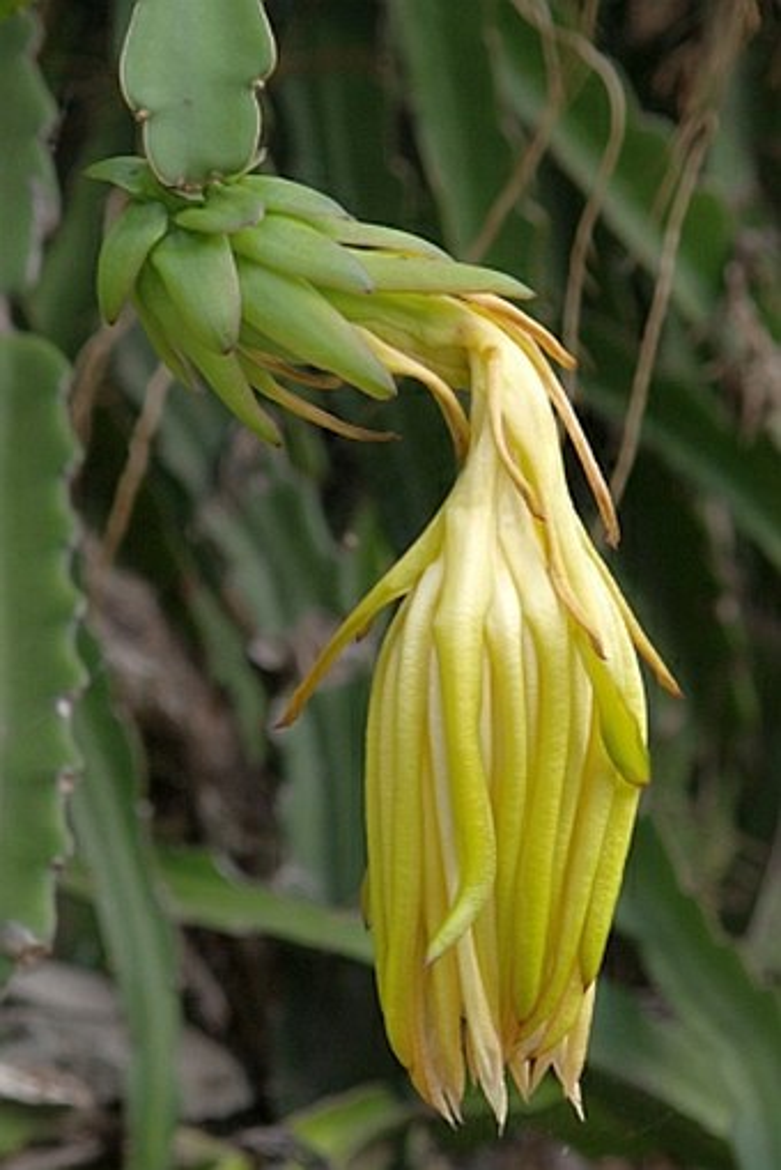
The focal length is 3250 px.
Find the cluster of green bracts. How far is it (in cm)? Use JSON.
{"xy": [263, 288], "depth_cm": 70.7}
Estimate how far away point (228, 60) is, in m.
0.746
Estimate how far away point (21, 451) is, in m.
0.991
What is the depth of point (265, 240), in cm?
71.2
